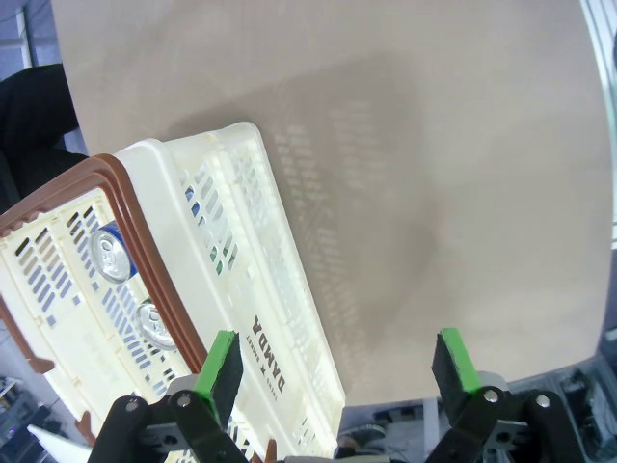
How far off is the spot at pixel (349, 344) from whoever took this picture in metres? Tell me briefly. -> Close to 0.409 meters.
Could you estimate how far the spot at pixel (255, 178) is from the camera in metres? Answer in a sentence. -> The spot at pixel (255, 178) sits about 0.313 meters away.
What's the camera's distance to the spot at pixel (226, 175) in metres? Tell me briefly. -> Close to 0.255 meters.
